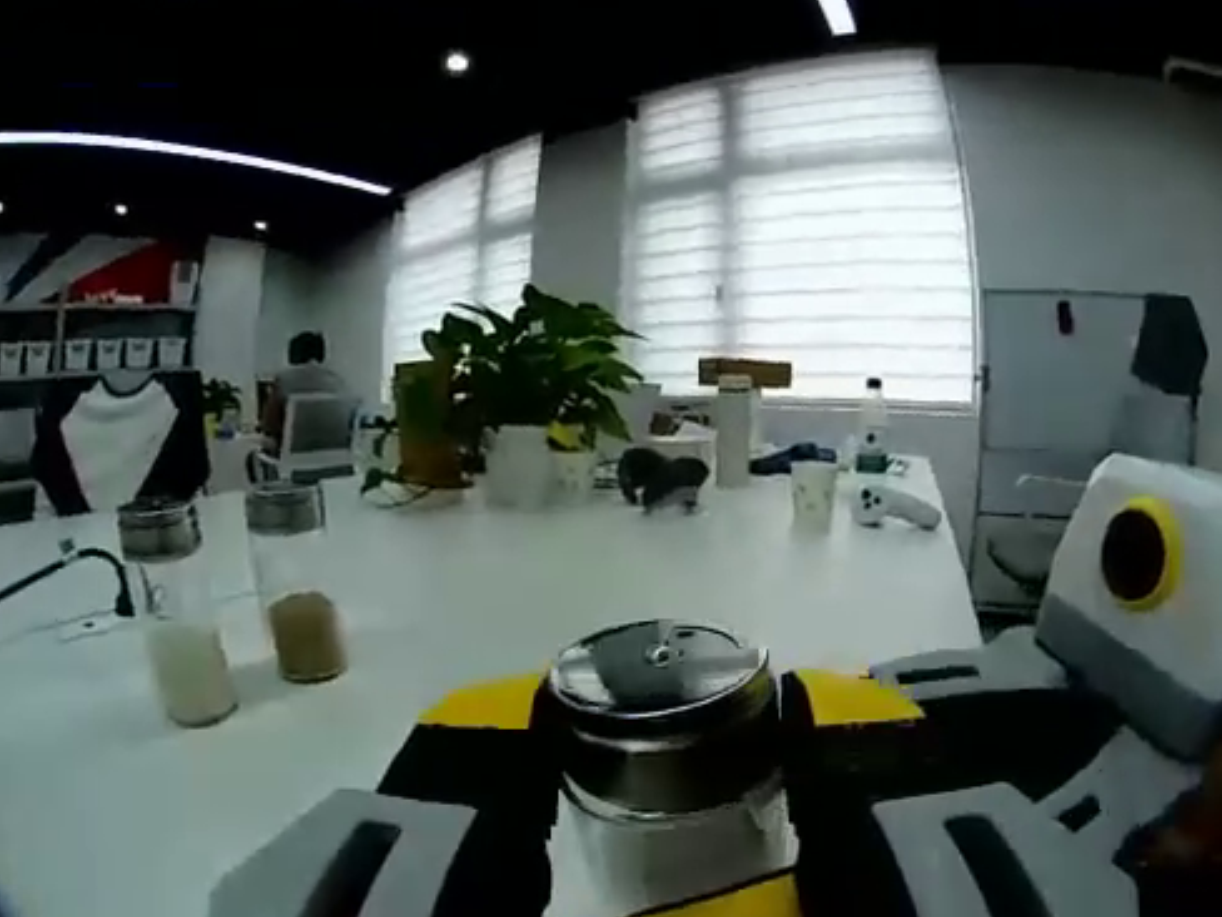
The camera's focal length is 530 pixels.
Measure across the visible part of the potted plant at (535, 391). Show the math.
Actual size ≈ 30.4 cm
Endpoints: (452, 420), (625, 362)
Size in pixels = sqrt((625 - 452)^2 + (420 - 362)^2) = 182 px
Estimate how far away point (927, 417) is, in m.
1.87
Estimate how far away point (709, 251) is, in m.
2.38
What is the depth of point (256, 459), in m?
2.02
